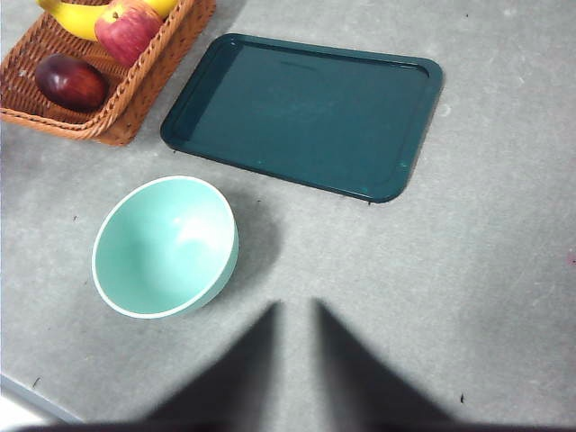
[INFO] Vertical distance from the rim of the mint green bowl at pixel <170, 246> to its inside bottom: 0.048 metres
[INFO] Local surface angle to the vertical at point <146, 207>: 22 deg
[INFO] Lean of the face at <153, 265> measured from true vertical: 47 deg
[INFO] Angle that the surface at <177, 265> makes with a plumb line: 90 deg
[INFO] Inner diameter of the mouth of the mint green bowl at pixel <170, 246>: 0.113 metres
